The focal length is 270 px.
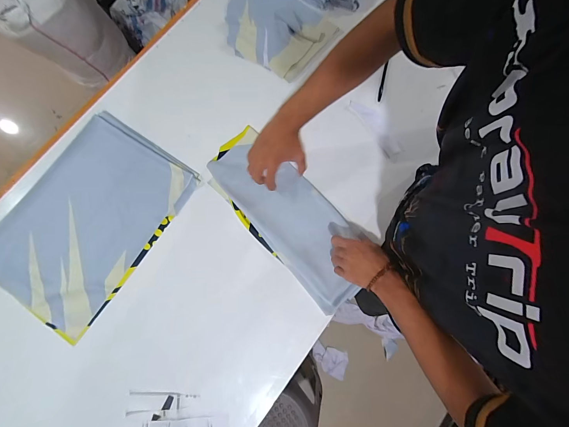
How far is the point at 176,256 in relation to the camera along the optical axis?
0.620 meters

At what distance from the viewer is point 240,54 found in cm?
70.7

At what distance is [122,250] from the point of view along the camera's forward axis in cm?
60.7

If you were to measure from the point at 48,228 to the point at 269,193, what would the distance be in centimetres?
48.4

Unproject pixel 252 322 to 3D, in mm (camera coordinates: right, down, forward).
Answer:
(-71, 239, 603)

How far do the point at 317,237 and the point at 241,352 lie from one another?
0.291 meters

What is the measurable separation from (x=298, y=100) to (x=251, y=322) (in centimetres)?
46.7

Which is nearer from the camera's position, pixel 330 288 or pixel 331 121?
pixel 330 288

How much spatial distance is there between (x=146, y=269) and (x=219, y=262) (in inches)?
6.19

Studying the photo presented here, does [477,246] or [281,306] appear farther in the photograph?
[281,306]

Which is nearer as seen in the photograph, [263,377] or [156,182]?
[263,377]

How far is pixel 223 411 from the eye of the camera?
0.537 m

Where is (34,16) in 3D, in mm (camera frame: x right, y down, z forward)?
(-863, -678, 944)

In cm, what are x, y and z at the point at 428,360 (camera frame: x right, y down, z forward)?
(21.0, 21.4, 39.8)

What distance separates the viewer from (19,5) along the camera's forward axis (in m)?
0.943

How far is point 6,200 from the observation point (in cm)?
61.8

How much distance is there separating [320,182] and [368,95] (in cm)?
25.8

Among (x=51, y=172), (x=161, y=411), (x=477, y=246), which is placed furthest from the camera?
(x=51, y=172)

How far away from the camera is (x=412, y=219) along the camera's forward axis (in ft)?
1.457

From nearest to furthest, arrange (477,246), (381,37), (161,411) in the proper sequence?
(477,246), (381,37), (161,411)

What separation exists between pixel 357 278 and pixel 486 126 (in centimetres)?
33.7

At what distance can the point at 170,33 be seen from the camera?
0.739 m

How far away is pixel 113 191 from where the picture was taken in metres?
0.614
